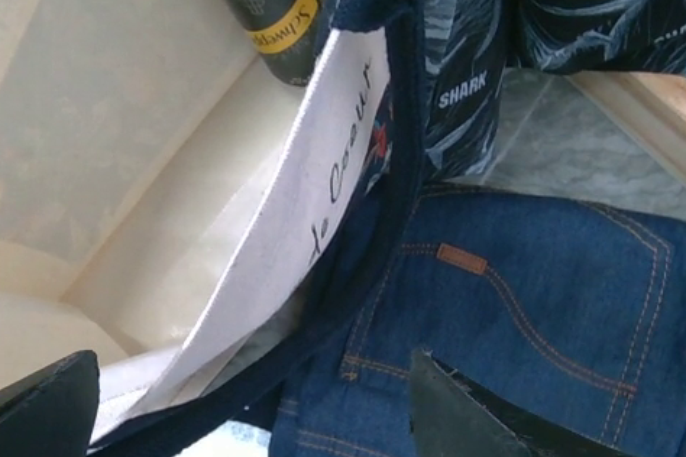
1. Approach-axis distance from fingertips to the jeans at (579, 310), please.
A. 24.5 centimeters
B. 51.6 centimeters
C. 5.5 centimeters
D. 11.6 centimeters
D. 11.6 centimeters
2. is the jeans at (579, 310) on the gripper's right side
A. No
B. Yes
B. Yes
